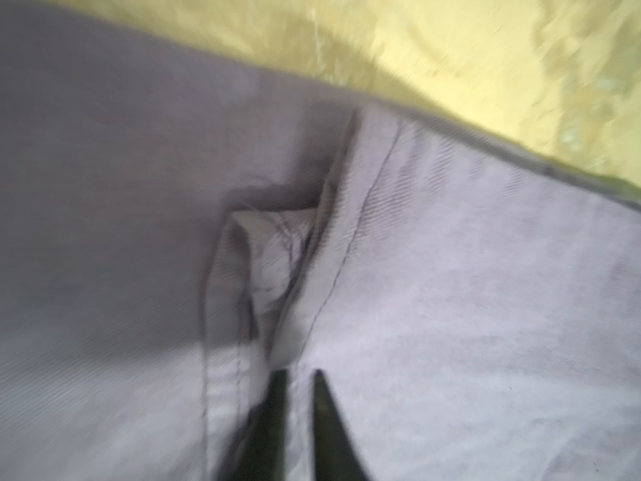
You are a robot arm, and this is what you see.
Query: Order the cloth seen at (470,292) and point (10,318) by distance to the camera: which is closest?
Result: Point (10,318) is closer to the camera.
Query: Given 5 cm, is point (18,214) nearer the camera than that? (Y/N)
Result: N.
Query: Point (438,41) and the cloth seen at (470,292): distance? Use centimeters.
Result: My estimate is 10.6 cm.
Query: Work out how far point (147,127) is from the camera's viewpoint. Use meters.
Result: It's about 0.081 m away.
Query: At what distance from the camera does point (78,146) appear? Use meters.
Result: That's 0.075 m.
